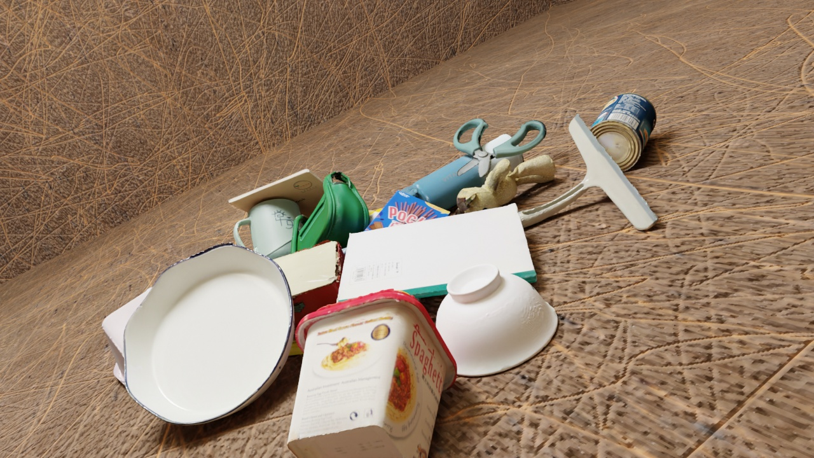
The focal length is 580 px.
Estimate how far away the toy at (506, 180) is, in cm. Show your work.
Opposite edges: (457, 206), (550, 157)
Real size across the line of sight ~ 14.8 cm
Apparent size = sqrt((550 - 457)**2 + (206 - 157)**2) = 105 px
Depth = focal length * real size / apparent size = 580 * 14.8 / 105 = 81.8 cm
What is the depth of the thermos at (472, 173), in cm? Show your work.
Opposite edges: (408, 193), (510, 136)
Real size across the line of sight ~ 18.4 cm
Apparent size = sqrt((510 - 408)**2 + (193 - 136)**2) = 117 px
Depth = focal length * real size / apparent size = 580 * 18.4 / 117 = 91.2 cm
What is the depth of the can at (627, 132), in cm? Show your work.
Opposite edges: (646, 99), (609, 155)
Real size across the line of sight ~ 9.2 cm
Apparent size = sqrt((646 - 609)**2 + (155 - 99)**2) = 67 px
Depth = focal length * real size / apparent size = 580 * 9.2 / 67 = 79.6 cm
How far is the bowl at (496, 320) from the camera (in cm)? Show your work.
Opposite edges: (435, 320), (558, 320)
Real size across the line of sight ~ 11.3 cm
Apparent size = 558 - 435 = 123 px
Depth = focal length * real size / apparent size = 580 * 11.3 / 123 = 53.3 cm
